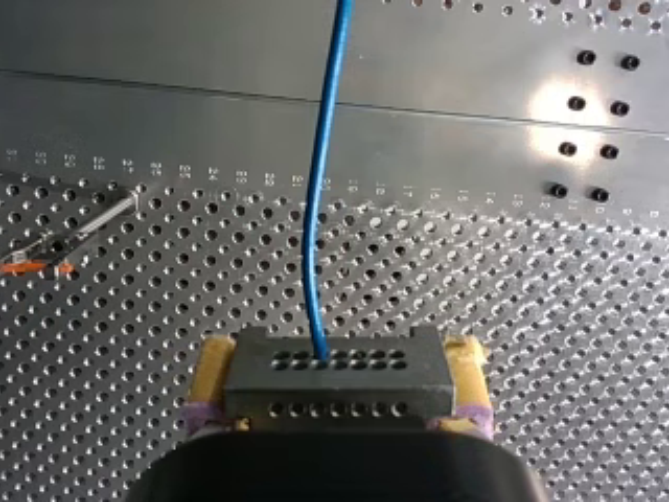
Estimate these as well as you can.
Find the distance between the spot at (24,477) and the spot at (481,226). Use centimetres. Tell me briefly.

That's roughly 41.7 cm.

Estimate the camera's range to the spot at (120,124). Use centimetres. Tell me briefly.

42.1 cm from the camera.

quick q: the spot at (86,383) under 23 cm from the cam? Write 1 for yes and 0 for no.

0

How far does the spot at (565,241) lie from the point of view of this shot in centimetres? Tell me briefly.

The depth is 46.3 cm.

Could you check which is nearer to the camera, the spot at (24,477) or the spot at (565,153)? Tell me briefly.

Looks like the spot at (565,153).

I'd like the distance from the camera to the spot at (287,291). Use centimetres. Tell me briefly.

Roughly 47.4 cm from the viewpoint.

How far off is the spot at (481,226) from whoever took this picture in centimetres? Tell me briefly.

Close to 45.7 cm.

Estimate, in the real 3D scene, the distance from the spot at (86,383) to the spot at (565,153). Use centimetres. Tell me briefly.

Straight line: 39.4 cm.

